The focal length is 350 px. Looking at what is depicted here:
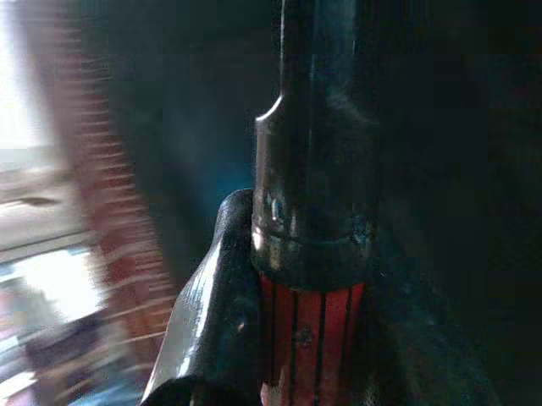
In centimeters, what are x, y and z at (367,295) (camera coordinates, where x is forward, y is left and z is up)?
(6.0, -1.6, -1.6)

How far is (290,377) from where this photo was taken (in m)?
0.066

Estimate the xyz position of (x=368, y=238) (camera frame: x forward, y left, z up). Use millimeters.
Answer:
(59, -16, -6)

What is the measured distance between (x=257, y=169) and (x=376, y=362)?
38 millimetres

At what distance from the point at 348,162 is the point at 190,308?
0.035 m

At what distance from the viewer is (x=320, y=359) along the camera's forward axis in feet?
0.207

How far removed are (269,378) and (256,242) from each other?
0.029 metres

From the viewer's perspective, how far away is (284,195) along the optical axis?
58mm

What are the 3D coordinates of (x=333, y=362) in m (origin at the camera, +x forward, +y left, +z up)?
(0.064, -0.011, -0.030)

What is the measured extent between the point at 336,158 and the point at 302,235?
1.4cm

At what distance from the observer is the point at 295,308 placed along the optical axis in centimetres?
6.0

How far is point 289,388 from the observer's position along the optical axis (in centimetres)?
6.7

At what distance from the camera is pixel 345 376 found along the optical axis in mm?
65

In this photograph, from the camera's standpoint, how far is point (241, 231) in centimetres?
7.1

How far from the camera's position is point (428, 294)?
0.195 ft

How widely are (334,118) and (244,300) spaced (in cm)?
3.4

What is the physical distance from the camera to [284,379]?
6.7 cm
